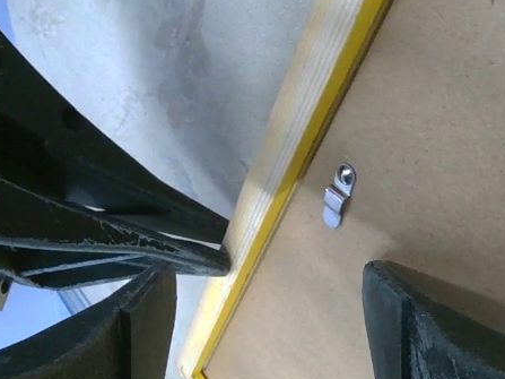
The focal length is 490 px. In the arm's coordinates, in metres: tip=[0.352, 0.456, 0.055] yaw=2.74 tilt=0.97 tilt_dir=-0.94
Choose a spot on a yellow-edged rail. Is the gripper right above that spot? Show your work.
Yellow-edged rail: pixel (318, 98)
Spot straight below the gripper: (334, 242)
Error right in the image ~ -0.003 m
Error up in the image ~ 0.048 m
Image right, in the arm's axes = (cos(yaw), sin(yaw)) = (cos(2.74), sin(2.74)) = (-0.920, 0.391)
Image up, in the arm's axes = (-sin(yaw), cos(yaw)) = (-0.391, -0.920)
Move = error right * image right + error up * image up = -0.003 * (-0.920, 0.391) + 0.048 * (-0.391, -0.920) = (-0.016, -0.045) m
Goal = tip + move = (0.352, 0.456) + (-0.016, -0.045) = (0.336, 0.411) m
Distance to move = sqrt((-0.016)**2 + (-0.045)**2) = 0.048 m
Lined up (within 0.02 m)? 0.048 >= 0.02, so no
